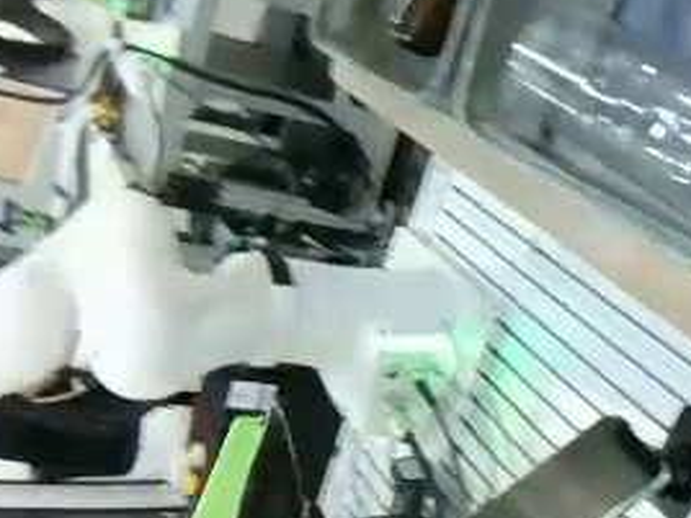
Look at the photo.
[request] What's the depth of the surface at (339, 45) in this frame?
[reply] 91.7 centimeters
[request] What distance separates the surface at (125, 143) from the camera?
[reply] 256.1 centimeters
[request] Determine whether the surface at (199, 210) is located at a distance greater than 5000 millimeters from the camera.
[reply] no
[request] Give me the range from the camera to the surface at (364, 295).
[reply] 98.5 centimeters
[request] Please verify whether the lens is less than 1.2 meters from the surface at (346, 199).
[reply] no
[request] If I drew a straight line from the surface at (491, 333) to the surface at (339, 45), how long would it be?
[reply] 33.3 centimeters
